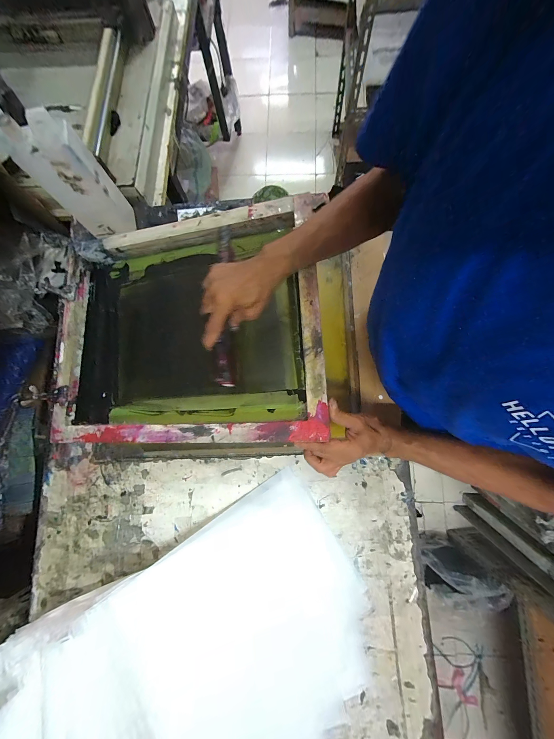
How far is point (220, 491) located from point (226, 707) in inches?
12.23

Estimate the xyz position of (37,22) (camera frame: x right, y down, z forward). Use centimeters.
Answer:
(-58.7, -85.1, 62.7)

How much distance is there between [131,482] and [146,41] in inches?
42.67

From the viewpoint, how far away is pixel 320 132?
1.527 metres

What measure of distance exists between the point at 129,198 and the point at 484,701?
216.6cm

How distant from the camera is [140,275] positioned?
0.533 meters

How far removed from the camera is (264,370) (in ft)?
1.421

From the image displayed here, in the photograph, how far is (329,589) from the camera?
461 millimetres

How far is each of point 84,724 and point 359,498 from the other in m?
0.492

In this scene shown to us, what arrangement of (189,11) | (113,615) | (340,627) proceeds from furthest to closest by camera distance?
(189,11) > (340,627) > (113,615)

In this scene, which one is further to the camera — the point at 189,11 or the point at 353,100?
the point at 353,100

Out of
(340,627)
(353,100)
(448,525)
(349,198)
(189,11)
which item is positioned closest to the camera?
(349,198)

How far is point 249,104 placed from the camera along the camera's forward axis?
1.574 m

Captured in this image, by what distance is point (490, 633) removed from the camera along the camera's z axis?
1.063 m

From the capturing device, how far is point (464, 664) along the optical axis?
104.2cm

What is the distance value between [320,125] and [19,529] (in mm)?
2245

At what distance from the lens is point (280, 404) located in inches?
16.67

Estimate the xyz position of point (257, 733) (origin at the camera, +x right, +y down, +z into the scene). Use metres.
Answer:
(-0.030, 0.564, 0.397)

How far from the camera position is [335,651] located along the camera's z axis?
43.1cm

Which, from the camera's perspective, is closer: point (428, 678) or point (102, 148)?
point (428, 678)

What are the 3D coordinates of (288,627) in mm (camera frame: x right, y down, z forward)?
(20, 451, 448)

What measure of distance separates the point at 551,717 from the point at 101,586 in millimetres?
1258
